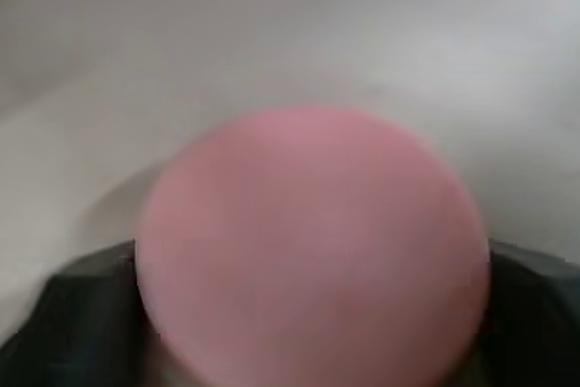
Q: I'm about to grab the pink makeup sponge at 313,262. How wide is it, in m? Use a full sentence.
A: The pink makeup sponge at 313,262 is roughly 0.053 m across.
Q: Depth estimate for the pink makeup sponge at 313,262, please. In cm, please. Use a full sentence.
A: Seen from the camera, the pink makeup sponge at 313,262 lies at a depth of 8.5 cm.
